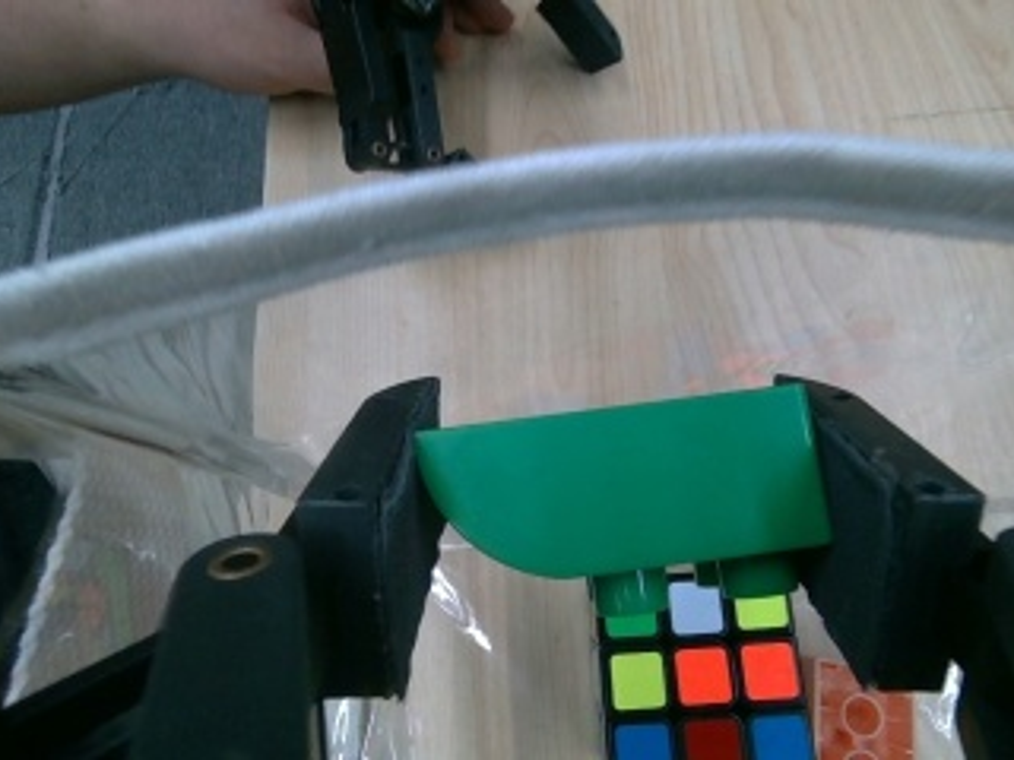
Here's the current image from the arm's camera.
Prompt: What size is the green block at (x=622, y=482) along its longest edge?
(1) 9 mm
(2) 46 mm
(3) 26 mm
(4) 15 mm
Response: (2)

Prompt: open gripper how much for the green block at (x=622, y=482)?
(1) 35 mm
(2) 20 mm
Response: (2)

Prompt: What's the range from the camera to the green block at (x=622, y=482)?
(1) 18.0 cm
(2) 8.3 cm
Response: (2)

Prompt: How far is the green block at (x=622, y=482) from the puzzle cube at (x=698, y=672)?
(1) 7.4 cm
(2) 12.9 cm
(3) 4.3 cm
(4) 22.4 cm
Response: (2)

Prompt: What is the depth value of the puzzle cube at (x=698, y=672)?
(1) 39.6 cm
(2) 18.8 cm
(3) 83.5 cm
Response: (2)

